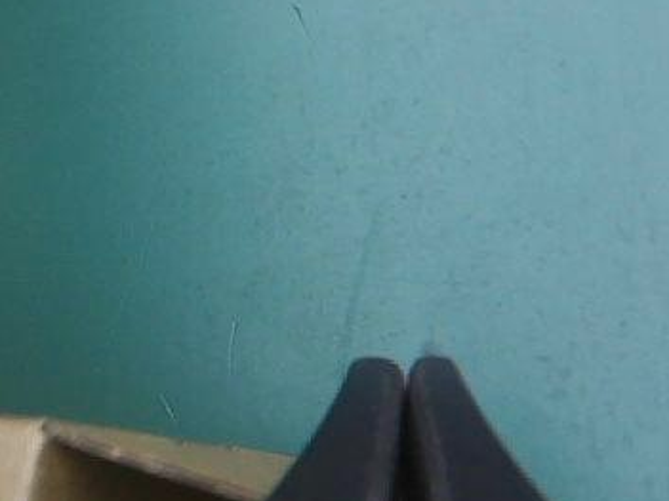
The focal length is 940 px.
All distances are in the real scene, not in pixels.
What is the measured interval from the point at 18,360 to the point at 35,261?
0.04 meters

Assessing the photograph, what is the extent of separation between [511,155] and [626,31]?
0.215 ft

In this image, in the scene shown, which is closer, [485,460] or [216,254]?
[485,460]

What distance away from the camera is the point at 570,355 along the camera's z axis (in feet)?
1.07

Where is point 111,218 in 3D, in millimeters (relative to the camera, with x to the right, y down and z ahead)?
(-84, -13, 363)

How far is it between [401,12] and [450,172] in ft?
0.23

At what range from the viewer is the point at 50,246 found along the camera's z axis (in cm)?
36.4

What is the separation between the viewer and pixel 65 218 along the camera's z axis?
1.200 ft

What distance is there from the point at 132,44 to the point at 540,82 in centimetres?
16.2

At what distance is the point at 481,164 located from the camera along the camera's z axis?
1.135 feet

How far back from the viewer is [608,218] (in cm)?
33.4

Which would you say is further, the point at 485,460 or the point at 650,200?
the point at 650,200

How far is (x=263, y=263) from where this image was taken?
0.35 m

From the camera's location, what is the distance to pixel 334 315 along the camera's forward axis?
1.124ft

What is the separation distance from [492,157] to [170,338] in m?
0.14

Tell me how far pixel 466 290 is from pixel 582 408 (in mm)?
56

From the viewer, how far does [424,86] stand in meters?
0.36

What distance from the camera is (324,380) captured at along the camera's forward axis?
0.34 metres

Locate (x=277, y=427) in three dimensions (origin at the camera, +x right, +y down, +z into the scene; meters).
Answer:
(-0.020, 0.062, 0.337)

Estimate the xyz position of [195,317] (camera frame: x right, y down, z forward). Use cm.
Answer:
(-5.0, 2.4, 35.0)
